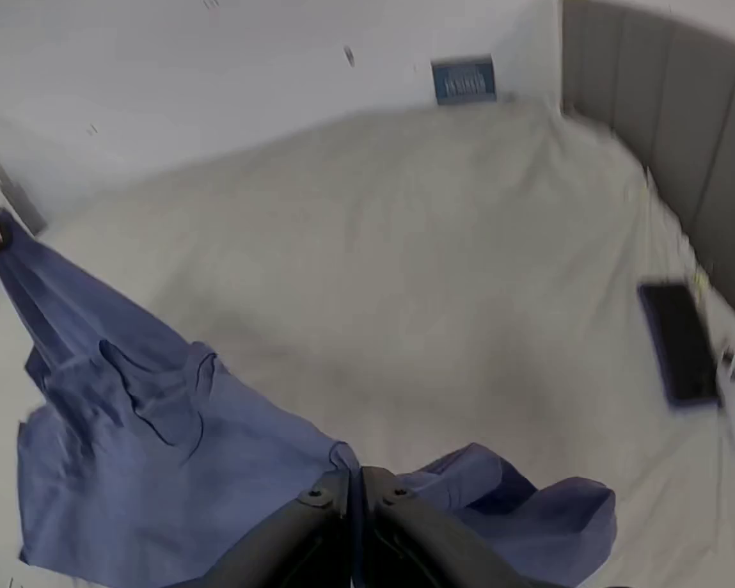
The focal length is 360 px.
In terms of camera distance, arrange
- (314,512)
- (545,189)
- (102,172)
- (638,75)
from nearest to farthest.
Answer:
(314,512)
(545,189)
(638,75)
(102,172)

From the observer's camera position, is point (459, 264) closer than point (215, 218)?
Yes

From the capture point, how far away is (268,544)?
0.062 meters

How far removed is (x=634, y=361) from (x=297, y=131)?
0.888 metres

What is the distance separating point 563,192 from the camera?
1.427ft

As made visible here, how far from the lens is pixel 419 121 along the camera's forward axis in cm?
73.0

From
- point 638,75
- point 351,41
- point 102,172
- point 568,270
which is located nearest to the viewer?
point 568,270

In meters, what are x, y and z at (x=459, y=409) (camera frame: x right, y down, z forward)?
(0.077, 0.095, 0.286)

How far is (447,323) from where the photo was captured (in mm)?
344

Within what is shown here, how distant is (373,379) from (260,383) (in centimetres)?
11.6

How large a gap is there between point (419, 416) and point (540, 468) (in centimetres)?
10.9

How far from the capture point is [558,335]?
11.95 inches

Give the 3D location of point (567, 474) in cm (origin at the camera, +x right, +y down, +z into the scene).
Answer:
(15.3, 13.4, 22.6)

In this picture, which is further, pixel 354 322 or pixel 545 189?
pixel 545 189

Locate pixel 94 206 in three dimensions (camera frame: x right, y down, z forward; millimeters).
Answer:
(-899, -304, 963)

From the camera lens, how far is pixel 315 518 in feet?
0.240

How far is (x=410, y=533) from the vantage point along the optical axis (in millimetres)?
67

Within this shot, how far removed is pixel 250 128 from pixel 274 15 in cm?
34.8

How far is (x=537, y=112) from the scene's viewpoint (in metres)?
0.645

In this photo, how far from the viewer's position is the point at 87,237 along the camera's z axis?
0.772 metres

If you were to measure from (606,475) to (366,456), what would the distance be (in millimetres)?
194

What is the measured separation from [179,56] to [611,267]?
1139 millimetres
